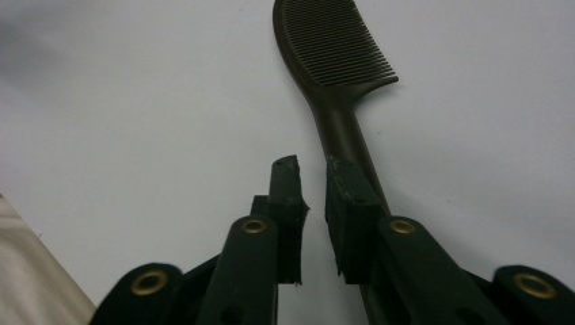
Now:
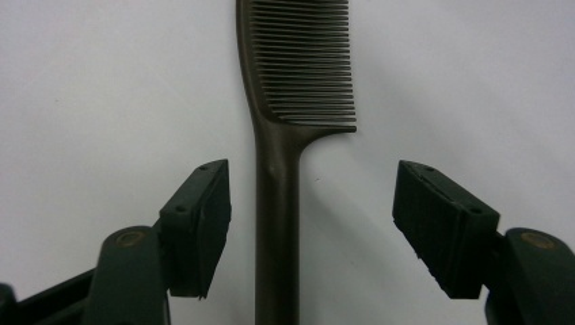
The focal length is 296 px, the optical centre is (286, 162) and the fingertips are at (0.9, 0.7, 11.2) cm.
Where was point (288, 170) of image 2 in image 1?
[345, 117]
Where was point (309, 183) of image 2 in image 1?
[372, 136]
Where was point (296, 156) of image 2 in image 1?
[349, 105]
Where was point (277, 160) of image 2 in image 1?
[332, 112]
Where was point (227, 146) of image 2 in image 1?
[290, 129]
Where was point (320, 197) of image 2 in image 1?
[387, 145]
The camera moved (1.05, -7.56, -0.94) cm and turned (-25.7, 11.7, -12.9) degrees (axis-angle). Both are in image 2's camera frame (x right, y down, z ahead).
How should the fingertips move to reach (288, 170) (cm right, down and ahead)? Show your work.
Match in image 1: (345, 117)
Lens distortion: small
Without the rotation = (345, 117) rotated by (25.7, -11.7, 12.9) degrees = (315, -25)
Disparity in y = -25 − 170 = -195 px
Pixels from centre = -25 − 162 = -187 px
Depth = (focal length × move down − pixels from centre × move ahead) ÷ disparity = (296 × (-7.56) − (-187) × (-0.94)) ÷ (-195) = (-2237.76 − 175.78) ÷ (-195) = -2413.54 ÷ (-195) = 12.4 cm
Right of the camera = (x − centre x) × depth ÷ focal length = (288 − 286) × 12.4 ÷ 296 = 0.1 cm
Down from the camera = (y − centre y) × depth ÷ focal length = (170 − 162) × 12.4 ÷ 296 = 0.3 cm
From the fingertips = (right, down, depth) − fingertips = (0.1, 0.3, 12.4) − (0.9, 0.7, 11.2) = (-0.8, -0.4, 1.2) cm
Between the fingers? maybe
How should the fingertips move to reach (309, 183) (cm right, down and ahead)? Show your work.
Match in image 1: (372, 136)
Lens distortion: small
Without the rotation = (372, 136) rotated by (25.7, -11.7, 12.9) degrees = (336, 8)
Disparity in y = 8 − 183 = -175 px
Pixels from centre = 8 − 162 = -154 px
Depth = (focal length × move down − pixels from centre × move ahead) ÷ disparity = (296 × (-7.56) − (-154) × (-0.94)) ÷ (-175) = (-2237.76 − 144.76) ÷ (-175) = -2382.52 ÷ (-175) = 13.6 cm
Right of the camera = (x − centre x) × depth ÷ focal length = (309 − 286) × 13.6 ÷ 296 = 1.1 cm
Down from the camera = (y − centre y) × depth ÷ focal length = (183 − 162) × 13.6 ÷ 296 = 1.0 cm
From the fingertips = (right, down, depth) − fingertips = (1.1, 1.0, 13.6) − (0.9, 0.7, 11.2) = (0.2, 0.3, 2.4) cm
Between the fingers? no
